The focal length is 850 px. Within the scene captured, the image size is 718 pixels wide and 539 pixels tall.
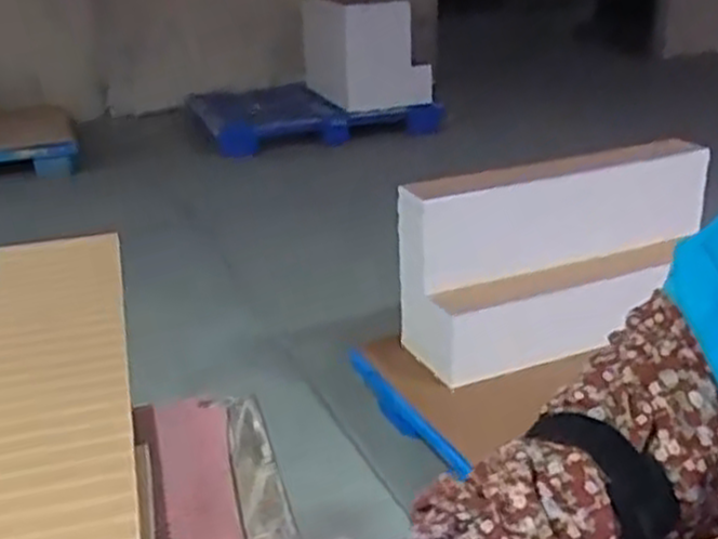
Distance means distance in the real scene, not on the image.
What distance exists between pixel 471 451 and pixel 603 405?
1.405 meters

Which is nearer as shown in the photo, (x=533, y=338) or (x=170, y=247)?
(x=533, y=338)

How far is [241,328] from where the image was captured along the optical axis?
2.102m

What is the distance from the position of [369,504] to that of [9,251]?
2.911ft

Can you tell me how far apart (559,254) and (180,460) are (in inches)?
51.04

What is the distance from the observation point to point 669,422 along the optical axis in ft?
1.168

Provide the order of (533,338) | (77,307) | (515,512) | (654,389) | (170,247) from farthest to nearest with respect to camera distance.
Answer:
1. (170,247)
2. (533,338)
3. (77,307)
4. (654,389)
5. (515,512)

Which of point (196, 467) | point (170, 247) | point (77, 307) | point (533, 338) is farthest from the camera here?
point (170, 247)

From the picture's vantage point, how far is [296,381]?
183.2 cm

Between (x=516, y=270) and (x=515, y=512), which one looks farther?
(x=516, y=270)

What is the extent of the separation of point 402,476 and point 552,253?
1.776ft

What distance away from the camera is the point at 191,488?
513mm

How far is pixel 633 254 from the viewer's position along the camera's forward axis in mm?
1716

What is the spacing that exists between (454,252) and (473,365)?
0.219m

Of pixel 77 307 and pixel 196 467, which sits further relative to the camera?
pixel 77 307

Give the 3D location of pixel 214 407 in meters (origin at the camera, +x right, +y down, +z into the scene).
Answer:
(-0.102, 0.098, 0.600)

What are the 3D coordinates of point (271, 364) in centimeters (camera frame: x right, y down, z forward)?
(-19.8, 21.5, 192.7)

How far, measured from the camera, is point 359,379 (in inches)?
70.49

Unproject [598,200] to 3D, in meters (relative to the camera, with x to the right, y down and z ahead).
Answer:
(0.490, -0.140, 1.725)

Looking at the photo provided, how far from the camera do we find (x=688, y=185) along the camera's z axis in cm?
176.6

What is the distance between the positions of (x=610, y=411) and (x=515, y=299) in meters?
1.288

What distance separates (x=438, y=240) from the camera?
1.615 m

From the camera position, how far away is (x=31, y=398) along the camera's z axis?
2.127 ft
